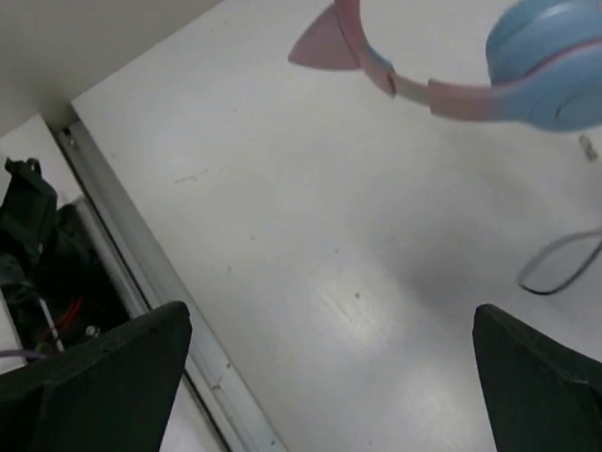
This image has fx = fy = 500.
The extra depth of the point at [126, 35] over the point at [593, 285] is 33.2 cm.
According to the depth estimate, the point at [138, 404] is 11.6 cm from the camera.
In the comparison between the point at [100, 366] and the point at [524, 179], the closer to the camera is the point at [100, 366].
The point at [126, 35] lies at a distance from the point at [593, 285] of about 65.8 cm.
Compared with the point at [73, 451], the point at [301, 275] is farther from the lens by 38.1 cm.
